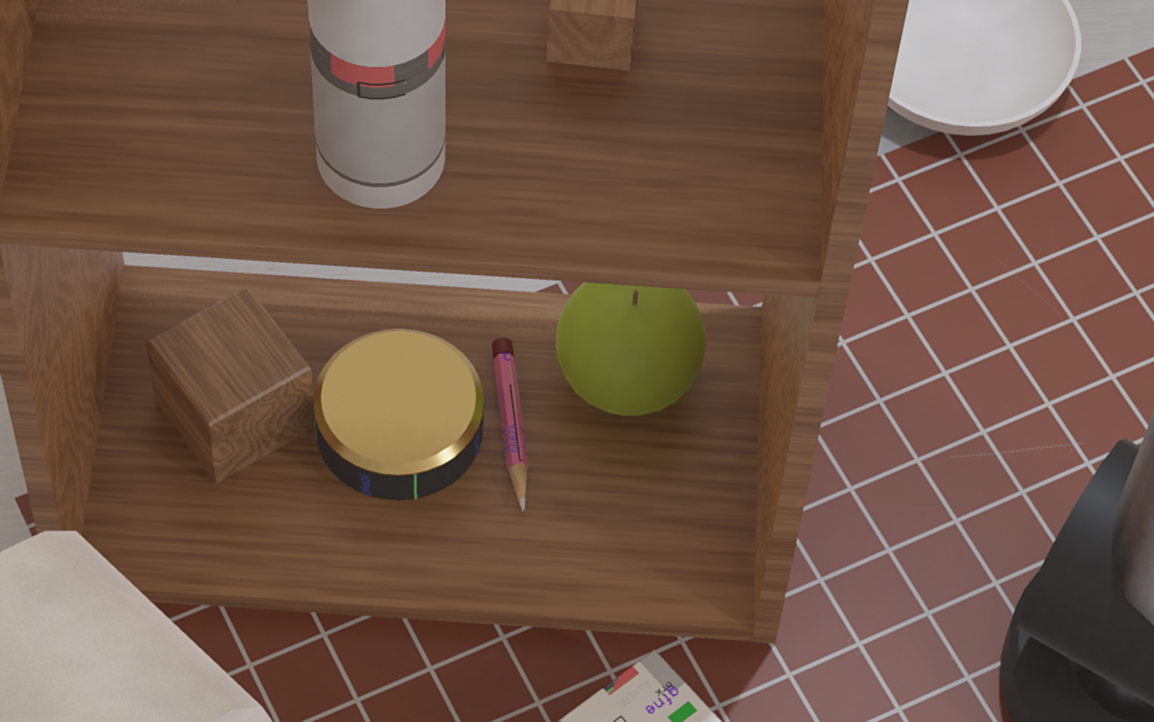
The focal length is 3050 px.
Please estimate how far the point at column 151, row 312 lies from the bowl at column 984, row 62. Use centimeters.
The distance is about 48 centimeters.
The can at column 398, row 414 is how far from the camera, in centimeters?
Roughly 151 centimeters.
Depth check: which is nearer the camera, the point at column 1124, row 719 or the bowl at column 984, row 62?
The point at column 1124, row 719 is closest.
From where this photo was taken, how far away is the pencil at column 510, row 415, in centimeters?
Looks like 154 centimeters.
